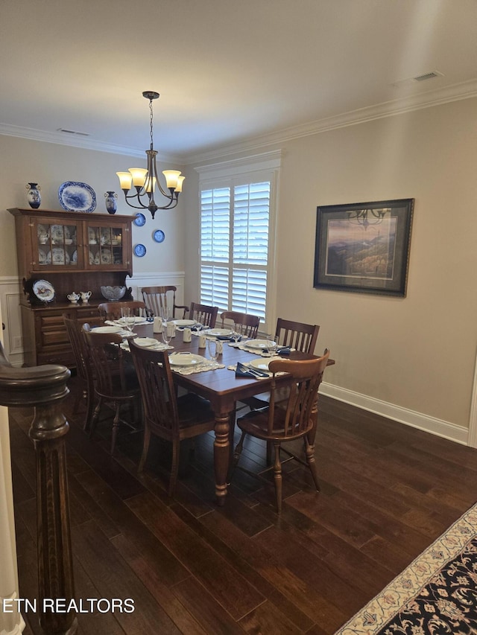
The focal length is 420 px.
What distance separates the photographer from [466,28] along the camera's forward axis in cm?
239

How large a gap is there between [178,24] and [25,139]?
127 inches

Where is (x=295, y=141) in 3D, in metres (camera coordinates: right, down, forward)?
(0.63, -1.93, 4.59)

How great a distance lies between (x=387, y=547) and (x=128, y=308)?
3.02m

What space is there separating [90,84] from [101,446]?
2.89 metres

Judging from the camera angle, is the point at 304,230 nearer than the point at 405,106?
No

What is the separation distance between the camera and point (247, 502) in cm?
260

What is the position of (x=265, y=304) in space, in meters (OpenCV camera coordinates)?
(0.33, -0.16, 5.09)

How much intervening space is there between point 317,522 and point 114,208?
4303 mm

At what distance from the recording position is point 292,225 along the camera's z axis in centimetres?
470

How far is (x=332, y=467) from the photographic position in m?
3.02

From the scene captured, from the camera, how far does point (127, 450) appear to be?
10.5 ft

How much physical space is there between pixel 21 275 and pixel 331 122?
3.83 metres

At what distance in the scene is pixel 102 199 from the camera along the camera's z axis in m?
5.47

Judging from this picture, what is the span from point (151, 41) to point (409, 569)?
336cm

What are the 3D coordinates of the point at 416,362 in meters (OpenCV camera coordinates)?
(1.58, 0.40, 3.72)

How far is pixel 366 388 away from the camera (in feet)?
13.6

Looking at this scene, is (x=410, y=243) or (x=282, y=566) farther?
(x=410, y=243)

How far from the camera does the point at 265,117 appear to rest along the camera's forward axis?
4180mm

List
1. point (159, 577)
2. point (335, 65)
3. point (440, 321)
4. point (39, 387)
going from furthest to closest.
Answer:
point (440, 321) > point (335, 65) > point (159, 577) > point (39, 387)

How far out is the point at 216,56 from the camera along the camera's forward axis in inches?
112

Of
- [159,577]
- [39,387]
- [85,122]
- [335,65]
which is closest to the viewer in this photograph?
[39,387]

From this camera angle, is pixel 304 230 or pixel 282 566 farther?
pixel 304 230
